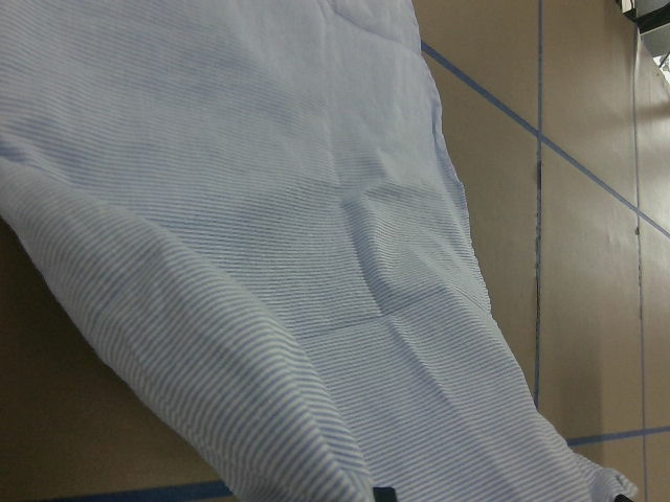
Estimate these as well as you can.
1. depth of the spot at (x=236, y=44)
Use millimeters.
315 millimeters
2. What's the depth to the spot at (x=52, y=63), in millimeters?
239 millimeters
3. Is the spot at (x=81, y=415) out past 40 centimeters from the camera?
No
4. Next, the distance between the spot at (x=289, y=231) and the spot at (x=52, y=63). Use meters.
0.158 meters
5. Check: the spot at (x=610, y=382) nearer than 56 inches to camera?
Yes
